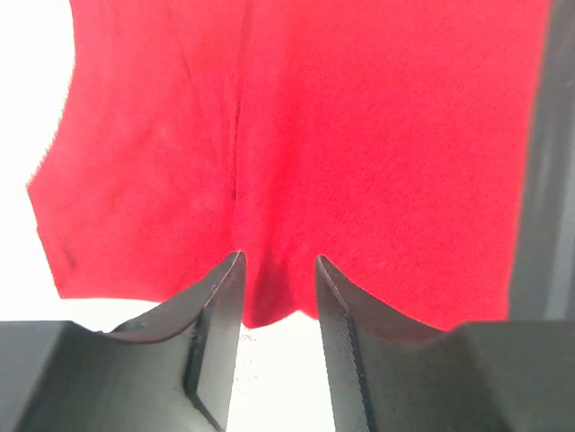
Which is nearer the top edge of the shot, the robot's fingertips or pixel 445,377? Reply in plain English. The robot's fingertips are closer to the top edge than pixel 445,377.
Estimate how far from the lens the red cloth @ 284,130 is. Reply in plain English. The range from the camera to the red cloth @ 284,130 is 20.1cm.
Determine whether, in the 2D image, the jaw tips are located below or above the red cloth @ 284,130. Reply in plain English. In the 2D image, the jaw tips are below the red cloth @ 284,130.
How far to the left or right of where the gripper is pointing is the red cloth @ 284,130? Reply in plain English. To line the gripper up with the red cloth @ 284,130, it needs to move 0.3cm right.
